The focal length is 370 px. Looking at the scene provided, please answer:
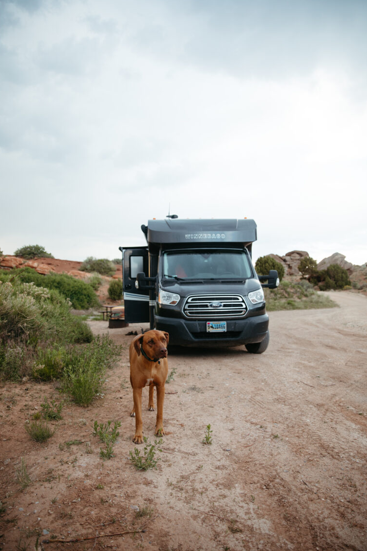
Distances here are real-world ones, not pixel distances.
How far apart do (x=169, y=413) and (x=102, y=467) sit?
4.71ft

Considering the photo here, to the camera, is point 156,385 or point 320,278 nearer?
point 156,385

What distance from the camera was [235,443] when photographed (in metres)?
3.65

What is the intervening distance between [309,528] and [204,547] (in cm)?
73

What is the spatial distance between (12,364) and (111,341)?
3186 millimetres

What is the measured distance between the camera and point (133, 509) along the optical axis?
2588mm

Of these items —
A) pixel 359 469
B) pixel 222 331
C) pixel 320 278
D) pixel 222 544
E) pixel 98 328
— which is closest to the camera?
pixel 222 544

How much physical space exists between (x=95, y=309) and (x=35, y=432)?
17.0 metres

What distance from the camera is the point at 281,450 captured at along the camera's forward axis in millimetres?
3507

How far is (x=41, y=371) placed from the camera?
5.61m

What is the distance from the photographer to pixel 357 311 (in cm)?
1733

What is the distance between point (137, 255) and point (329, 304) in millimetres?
15627

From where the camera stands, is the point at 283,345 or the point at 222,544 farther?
the point at 283,345

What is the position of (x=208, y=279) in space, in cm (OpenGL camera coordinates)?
(55, -10, -804)

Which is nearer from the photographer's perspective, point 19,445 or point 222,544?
point 222,544

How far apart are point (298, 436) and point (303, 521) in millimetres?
1377

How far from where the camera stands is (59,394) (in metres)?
5.07

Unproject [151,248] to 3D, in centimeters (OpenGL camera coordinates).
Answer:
(-83, 68, -939)

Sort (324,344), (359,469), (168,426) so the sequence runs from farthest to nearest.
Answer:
(324,344)
(168,426)
(359,469)

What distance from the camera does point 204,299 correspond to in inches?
293

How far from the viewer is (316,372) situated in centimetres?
655

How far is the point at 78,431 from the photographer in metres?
3.88

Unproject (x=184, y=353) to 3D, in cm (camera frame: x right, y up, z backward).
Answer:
(3, -178, -841)
